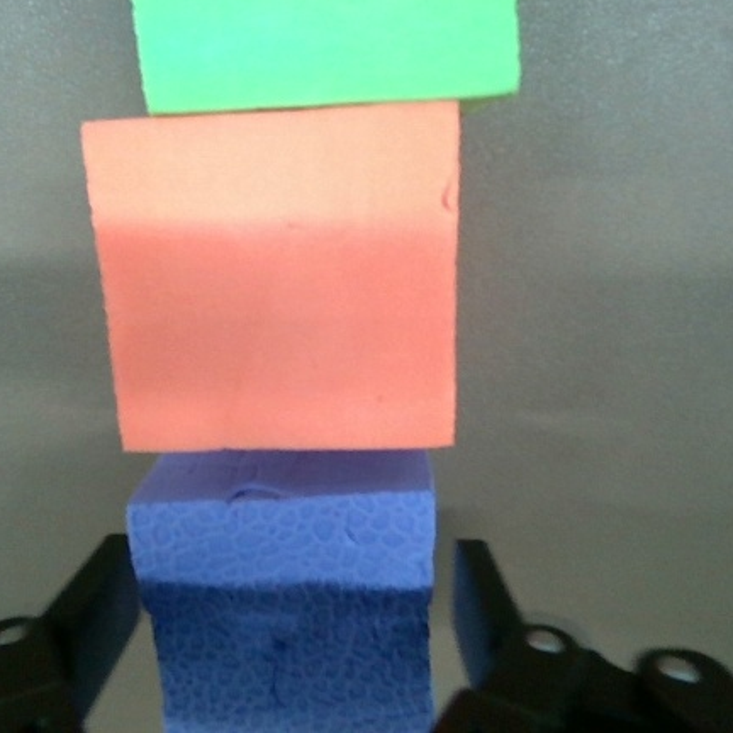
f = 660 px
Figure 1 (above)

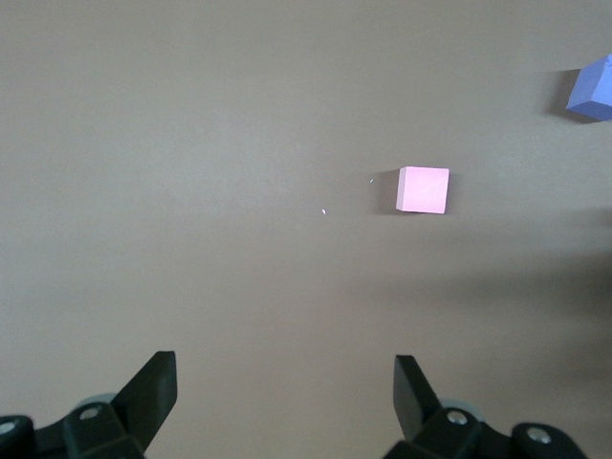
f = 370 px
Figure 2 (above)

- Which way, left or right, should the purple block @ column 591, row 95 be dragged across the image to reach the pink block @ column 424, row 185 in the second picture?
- Left.
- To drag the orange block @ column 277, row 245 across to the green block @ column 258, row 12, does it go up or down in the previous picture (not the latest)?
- Up.
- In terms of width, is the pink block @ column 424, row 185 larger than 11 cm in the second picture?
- No.
